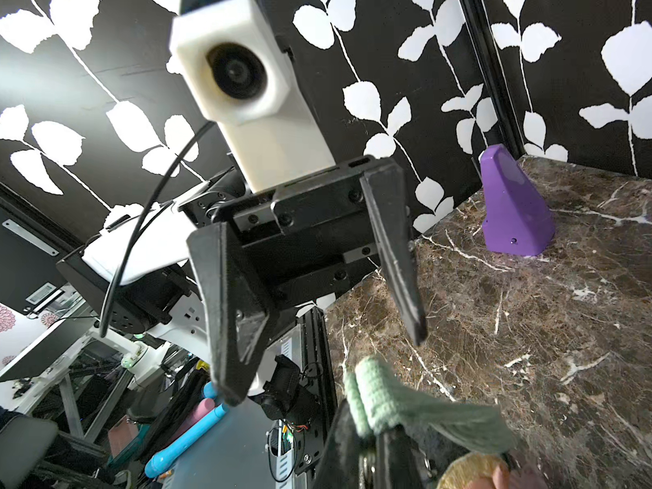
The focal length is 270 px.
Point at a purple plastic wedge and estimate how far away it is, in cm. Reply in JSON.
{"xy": [518, 226], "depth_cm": 50.0}
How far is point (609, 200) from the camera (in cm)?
50.7
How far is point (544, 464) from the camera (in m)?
0.322
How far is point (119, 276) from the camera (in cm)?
26.1
